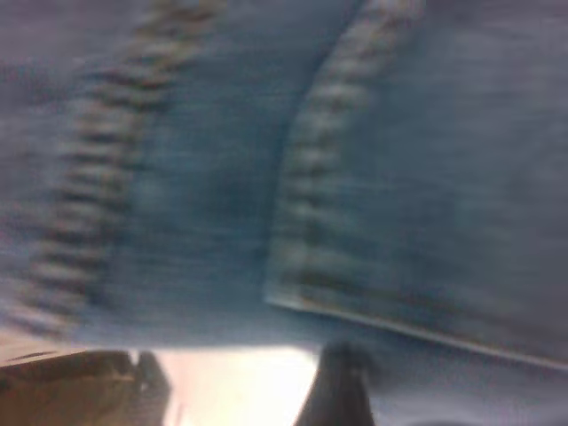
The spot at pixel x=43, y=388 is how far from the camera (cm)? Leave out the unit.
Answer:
108.4
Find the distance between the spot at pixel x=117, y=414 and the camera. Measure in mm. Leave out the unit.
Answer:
1193
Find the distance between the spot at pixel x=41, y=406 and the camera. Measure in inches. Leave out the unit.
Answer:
41.5
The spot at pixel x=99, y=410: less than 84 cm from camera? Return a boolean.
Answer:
False
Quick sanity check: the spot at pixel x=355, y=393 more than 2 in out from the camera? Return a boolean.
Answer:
True
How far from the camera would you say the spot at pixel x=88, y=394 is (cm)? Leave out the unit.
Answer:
117.1
